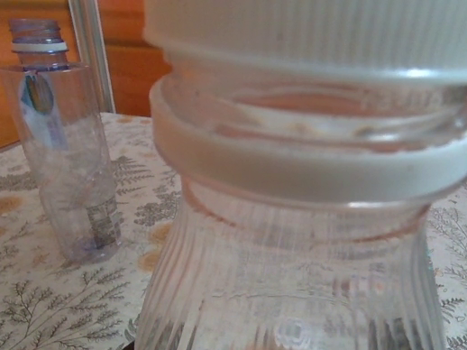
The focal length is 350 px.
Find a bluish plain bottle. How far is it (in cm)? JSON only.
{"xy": [59, 153], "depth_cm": 24.9}
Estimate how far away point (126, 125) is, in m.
0.619
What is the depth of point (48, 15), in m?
0.591
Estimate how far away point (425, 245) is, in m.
0.351
